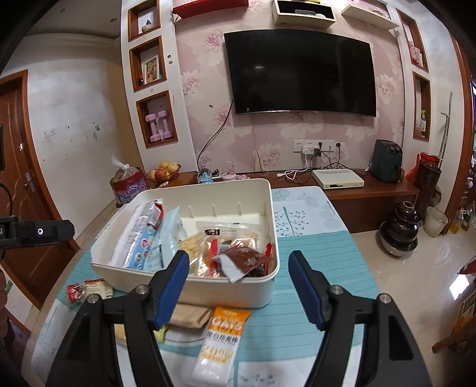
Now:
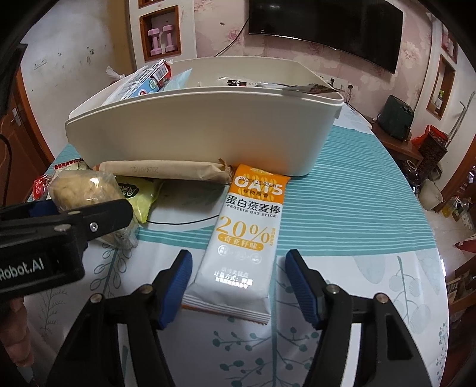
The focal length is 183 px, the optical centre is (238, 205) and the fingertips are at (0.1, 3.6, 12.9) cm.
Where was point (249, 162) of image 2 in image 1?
[222, 304]
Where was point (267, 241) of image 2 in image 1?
[228, 358]
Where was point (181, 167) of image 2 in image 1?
[176, 321]
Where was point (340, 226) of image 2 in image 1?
[282, 341]
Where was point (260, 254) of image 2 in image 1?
[224, 364]
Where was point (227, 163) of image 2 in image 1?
[208, 306]
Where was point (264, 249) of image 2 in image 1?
[226, 362]
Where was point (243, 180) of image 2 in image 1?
[217, 320]
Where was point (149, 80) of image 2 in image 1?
[147, 228]
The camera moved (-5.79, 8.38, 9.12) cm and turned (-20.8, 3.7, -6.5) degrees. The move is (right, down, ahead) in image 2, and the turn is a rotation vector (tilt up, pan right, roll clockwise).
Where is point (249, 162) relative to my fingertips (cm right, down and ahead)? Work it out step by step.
In image 1: (222, 304)
Lens distortion: too large to triangulate
Depth by eye ≈ 16.0 cm
Right of the camera = (x - centre x) * depth / focal length = (249 - 238) * 16.0 / 183 = 1.0 cm
Down from the camera = (y - centre y) * depth / focal length = (162 - 205) * 16.0 / 183 = -3.8 cm
From the fingertips = (right, down, depth) - fingertips = (1.0, -3.8, 16.0) - (0.1, 3.6, 12.9) = (0.9, -7.4, 3.1) cm
Between the fingers? no
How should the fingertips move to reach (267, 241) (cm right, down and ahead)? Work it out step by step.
In image 1: (228, 358)
Lens distortion: too large to triangulate
Depth by eye ≈ 11.4 cm
Right of the camera = (x - centre x) * depth / focal length = (267 - 238) * 11.4 / 183 = 1.8 cm
Down from the camera = (y - centre y) * depth / focal length = (241 - 205) * 11.4 / 183 = 2.2 cm
From the fingertips = (right, down, depth) - fingertips = (1.8, 2.2, 11.4) - (0.1, 3.6, 12.9) = (1.7, -1.4, -1.5) cm
Between the fingers? maybe
